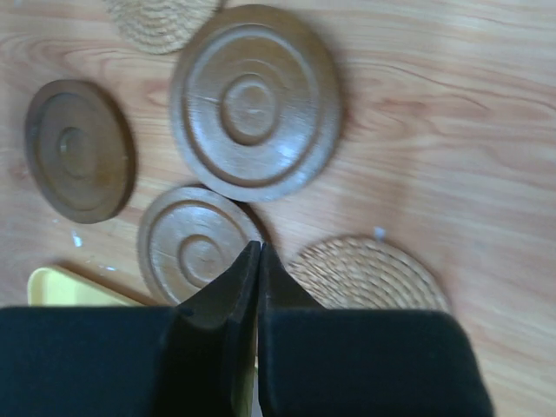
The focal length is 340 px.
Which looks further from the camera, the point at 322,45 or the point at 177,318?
the point at 322,45

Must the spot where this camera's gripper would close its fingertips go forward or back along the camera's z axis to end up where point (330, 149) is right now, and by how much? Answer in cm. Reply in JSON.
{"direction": "forward", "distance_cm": 3.7}

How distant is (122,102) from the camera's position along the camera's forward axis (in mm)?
241

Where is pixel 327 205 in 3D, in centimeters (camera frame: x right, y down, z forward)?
(3.1, 0.0, 20.1)

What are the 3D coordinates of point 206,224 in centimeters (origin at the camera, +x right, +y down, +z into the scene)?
(-4.8, 1.3, 23.4)

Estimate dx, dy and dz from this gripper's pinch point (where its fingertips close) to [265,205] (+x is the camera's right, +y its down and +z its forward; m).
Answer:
(0.000, -0.020, 0.068)

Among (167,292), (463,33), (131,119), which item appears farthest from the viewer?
(167,292)

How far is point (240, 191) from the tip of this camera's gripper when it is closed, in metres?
0.070

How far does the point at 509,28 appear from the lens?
0.150 metres

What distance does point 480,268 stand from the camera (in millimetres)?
177

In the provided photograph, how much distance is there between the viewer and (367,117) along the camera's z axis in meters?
0.181

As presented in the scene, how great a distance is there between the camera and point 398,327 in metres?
0.032

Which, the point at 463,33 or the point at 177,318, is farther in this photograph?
the point at 463,33

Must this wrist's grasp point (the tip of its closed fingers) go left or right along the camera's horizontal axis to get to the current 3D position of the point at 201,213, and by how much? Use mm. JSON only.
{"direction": "left", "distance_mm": 45}

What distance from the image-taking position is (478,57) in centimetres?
15.7

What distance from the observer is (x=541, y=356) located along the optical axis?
17.5cm

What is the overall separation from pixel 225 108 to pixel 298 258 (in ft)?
0.337

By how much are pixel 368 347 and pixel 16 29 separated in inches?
13.78

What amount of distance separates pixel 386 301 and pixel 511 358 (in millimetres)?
69

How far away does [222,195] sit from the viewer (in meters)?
0.221

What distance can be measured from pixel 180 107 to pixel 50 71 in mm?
131

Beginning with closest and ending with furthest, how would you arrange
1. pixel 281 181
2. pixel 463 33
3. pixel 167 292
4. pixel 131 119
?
pixel 463 33
pixel 281 181
pixel 131 119
pixel 167 292

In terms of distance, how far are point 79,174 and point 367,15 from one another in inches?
9.20

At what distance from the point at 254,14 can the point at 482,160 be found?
141 millimetres

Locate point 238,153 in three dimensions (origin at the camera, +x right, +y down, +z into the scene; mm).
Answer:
(-23, -32, 206)

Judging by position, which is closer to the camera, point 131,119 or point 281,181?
point 281,181

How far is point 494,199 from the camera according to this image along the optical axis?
16.7 centimetres
